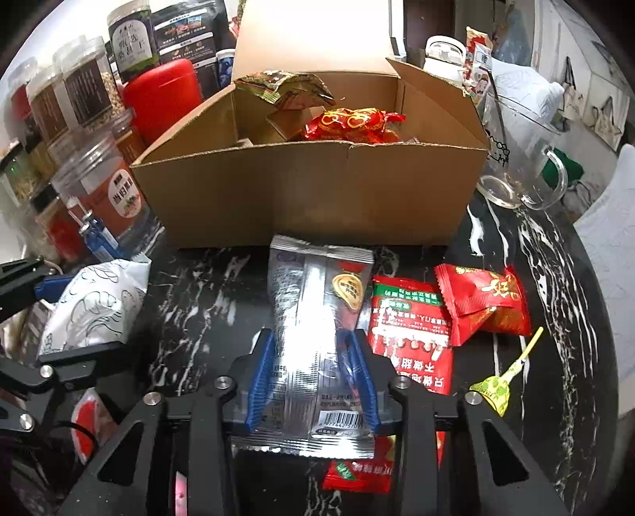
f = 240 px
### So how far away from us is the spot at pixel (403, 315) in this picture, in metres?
0.135

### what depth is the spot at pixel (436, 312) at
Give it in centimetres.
13.3

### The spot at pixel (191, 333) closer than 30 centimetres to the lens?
Yes

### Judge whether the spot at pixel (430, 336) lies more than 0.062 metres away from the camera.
Yes

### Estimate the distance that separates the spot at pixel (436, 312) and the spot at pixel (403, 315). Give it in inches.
0.9

